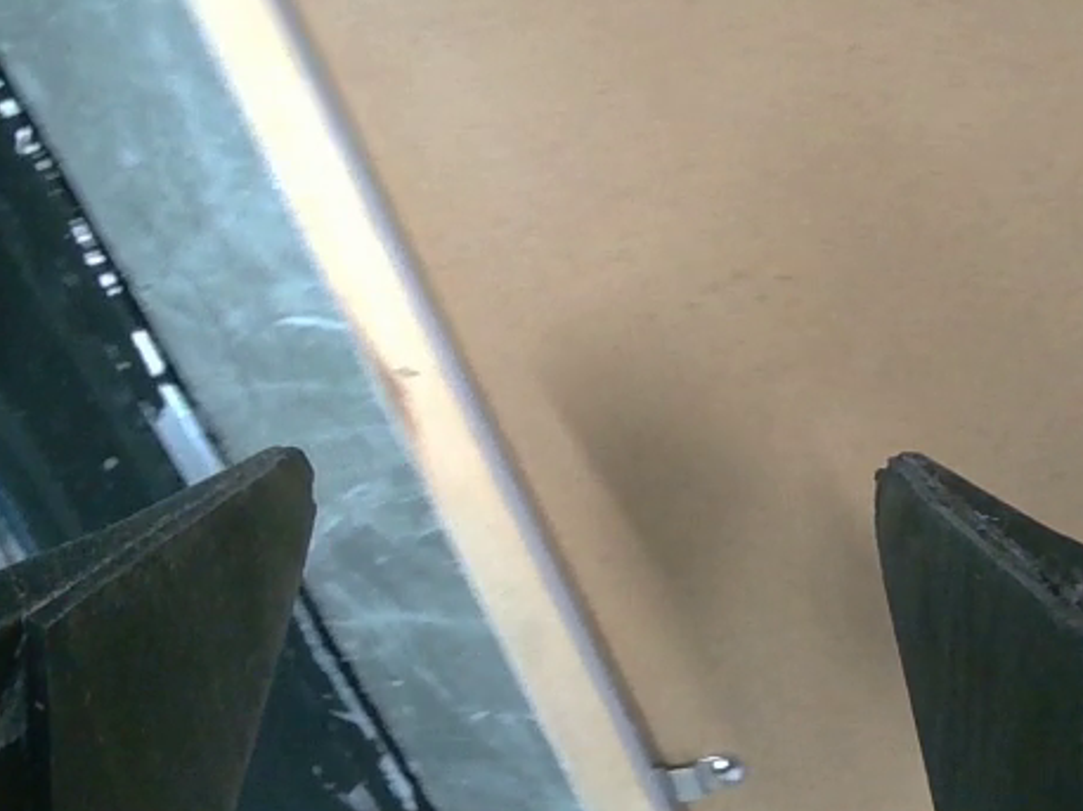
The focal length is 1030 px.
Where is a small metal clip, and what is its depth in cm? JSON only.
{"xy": [705, 776], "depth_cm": 21.8}
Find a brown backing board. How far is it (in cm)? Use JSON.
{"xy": [1006, 126], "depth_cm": 17.5}
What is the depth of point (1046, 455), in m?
0.186
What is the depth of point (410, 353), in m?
0.203
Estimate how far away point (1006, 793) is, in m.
0.098
